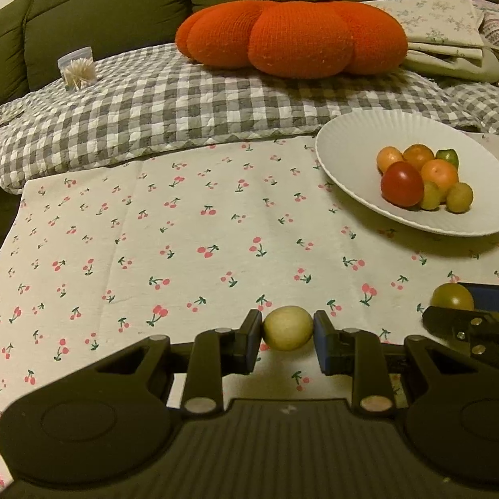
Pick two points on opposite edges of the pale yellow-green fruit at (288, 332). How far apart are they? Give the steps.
Physical span ≈ 2.3 cm
Edge pixels: (288, 306), (288, 350)
Span in pixels = 350 - 306 = 44 px
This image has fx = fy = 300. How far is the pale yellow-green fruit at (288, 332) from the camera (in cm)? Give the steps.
Depth = focal length * physical span / span in pixels = 300 * 2.3 / 44 = 15.7 cm
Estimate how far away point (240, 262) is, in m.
0.225
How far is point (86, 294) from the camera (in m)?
0.202
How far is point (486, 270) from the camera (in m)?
0.218
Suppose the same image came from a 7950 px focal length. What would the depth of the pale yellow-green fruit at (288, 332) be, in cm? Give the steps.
Depth = focal length * physical span / span in pixels = 7950 * 2.3 / 44 = 415.6 cm
